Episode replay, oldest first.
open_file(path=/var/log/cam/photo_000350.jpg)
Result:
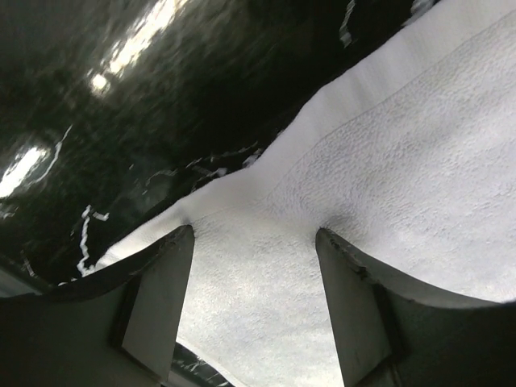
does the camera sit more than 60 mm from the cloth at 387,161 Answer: Yes
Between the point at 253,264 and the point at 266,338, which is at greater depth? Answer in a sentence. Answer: The point at 266,338 lies farther out.
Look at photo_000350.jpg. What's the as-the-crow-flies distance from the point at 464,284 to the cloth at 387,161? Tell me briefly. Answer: 93 mm or so.
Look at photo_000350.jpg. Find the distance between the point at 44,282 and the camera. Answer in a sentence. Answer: The depth is 175 mm.
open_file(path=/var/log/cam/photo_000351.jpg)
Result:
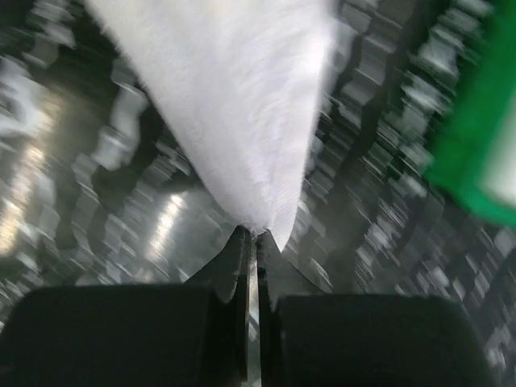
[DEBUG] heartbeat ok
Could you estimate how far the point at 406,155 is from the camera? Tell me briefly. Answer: 286 mm from the camera.
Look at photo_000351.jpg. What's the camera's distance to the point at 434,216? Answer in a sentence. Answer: I'd say 321 mm.
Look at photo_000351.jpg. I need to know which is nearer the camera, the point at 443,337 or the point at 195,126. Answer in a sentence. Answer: Pretty sure it's the point at 443,337.
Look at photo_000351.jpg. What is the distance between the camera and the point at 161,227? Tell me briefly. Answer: Approximately 225 mm.
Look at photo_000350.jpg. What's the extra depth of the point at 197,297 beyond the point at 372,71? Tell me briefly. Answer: 64 mm.
